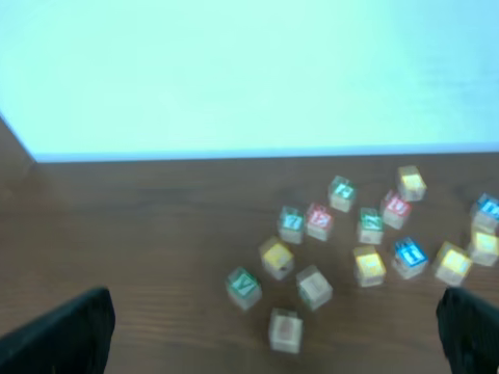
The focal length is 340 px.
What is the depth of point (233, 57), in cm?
52.3
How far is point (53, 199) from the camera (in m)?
0.607
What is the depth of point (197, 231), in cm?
53.4
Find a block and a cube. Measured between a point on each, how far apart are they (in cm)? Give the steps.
Block: pixel (243, 289), depth ≈ 42.5 cm
Cube: pixel (315, 290), depth ≈ 41.7 cm
Gap across the image ≈ 8.9 cm
Depth gap = 42.5 - 41.7 = 0.8 cm
Distance = √(gap across the image² + depth gap²) = √(8.9² + 0.8²) = 8.9 cm
